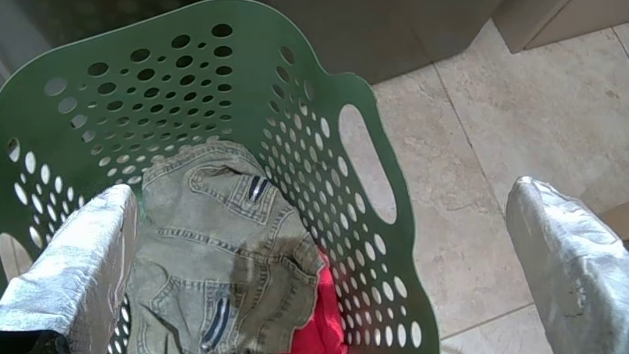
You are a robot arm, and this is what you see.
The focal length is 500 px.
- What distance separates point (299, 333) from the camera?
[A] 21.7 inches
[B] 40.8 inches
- A
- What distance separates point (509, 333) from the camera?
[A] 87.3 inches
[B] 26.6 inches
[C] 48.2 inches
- B
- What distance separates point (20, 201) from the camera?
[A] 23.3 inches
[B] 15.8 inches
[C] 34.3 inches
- B
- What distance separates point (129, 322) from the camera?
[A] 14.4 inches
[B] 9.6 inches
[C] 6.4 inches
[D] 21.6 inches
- D
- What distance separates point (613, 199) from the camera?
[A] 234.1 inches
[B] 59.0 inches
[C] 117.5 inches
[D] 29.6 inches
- D
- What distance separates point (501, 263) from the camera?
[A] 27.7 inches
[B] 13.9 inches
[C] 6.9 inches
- A
